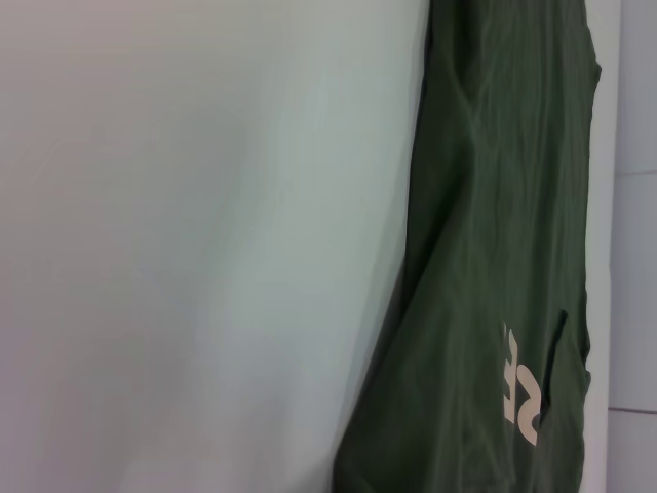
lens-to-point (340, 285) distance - 7.9 inches
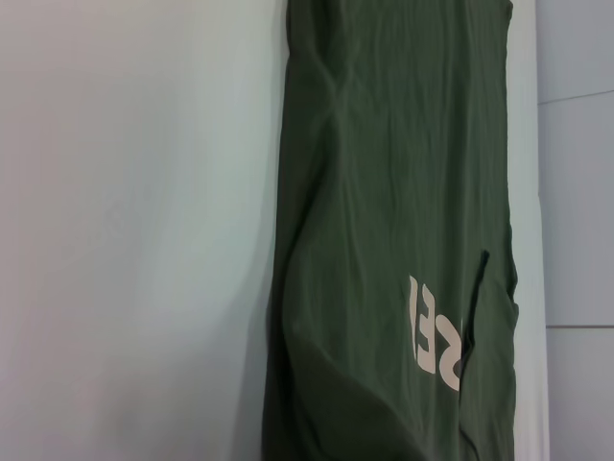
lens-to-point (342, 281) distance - 9.3 inches
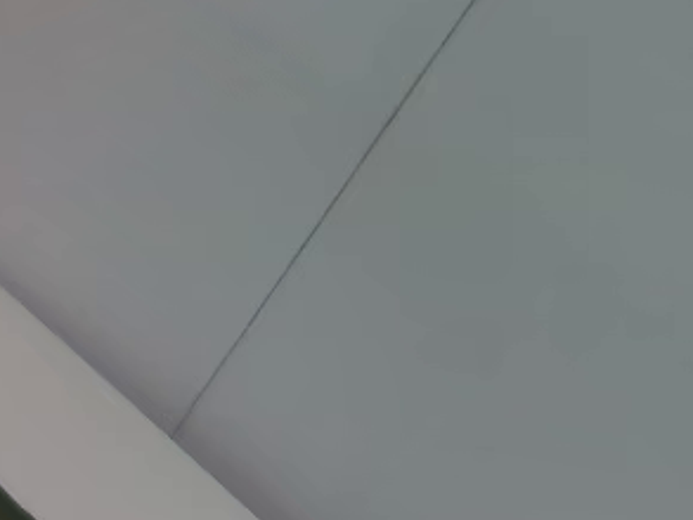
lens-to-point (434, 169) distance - 40.8 inches
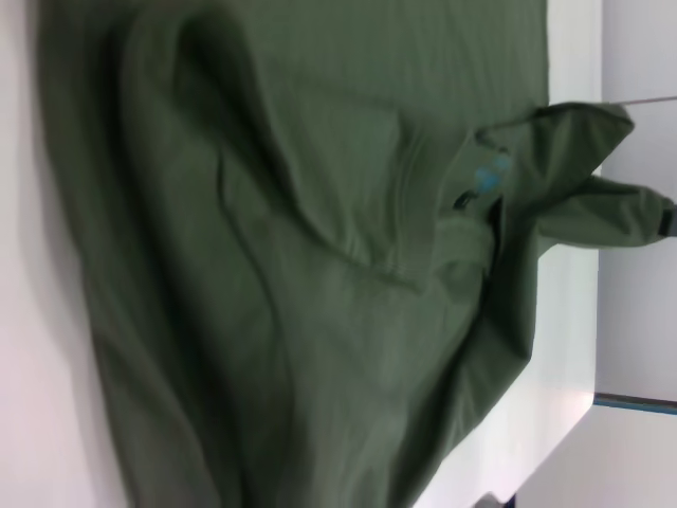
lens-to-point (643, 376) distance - 33.1 inches
